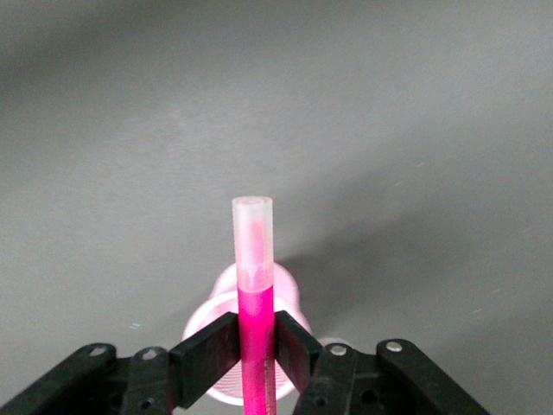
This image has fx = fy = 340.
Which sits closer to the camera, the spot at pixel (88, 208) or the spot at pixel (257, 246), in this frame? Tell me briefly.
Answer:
I'd say the spot at pixel (257, 246).
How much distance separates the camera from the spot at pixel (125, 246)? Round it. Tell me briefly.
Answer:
Estimated at 32 centimetres.
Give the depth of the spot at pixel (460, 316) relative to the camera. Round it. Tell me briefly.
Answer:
33 centimetres from the camera.
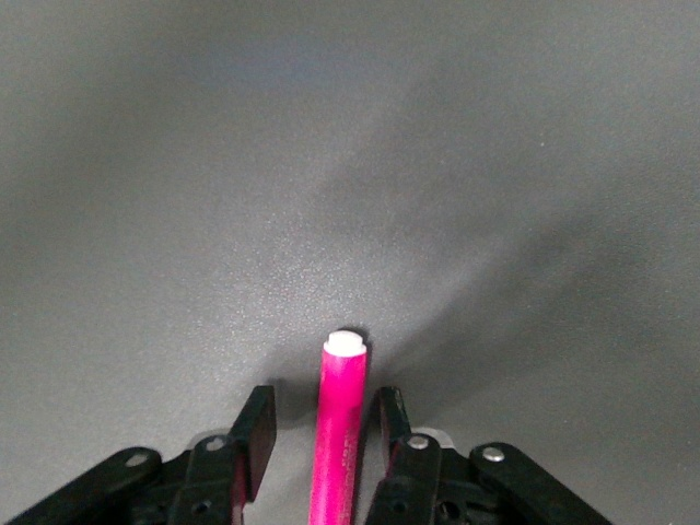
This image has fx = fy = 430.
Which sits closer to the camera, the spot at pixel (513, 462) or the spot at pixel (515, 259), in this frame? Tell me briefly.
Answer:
I'd say the spot at pixel (513, 462).
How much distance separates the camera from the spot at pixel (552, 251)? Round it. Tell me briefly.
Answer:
Estimated at 14 centimetres.
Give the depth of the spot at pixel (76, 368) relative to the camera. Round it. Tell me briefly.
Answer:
16 centimetres from the camera.
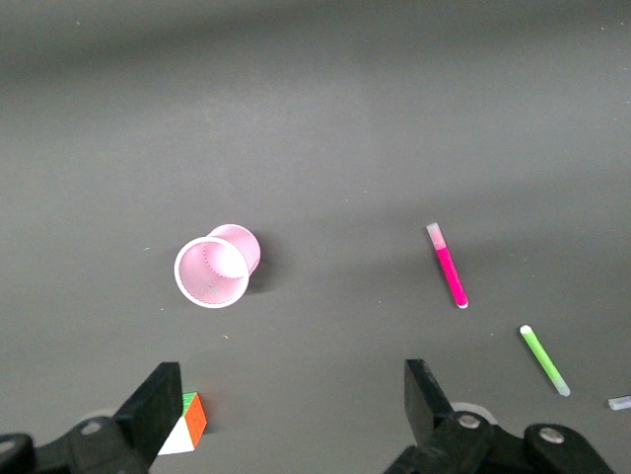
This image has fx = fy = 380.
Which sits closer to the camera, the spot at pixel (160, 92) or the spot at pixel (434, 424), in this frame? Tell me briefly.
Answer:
I'd say the spot at pixel (434, 424).
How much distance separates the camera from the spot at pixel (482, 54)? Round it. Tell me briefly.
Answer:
Estimated at 47 centimetres.
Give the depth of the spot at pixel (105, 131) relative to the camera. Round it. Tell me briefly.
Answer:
52 centimetres from the camera.
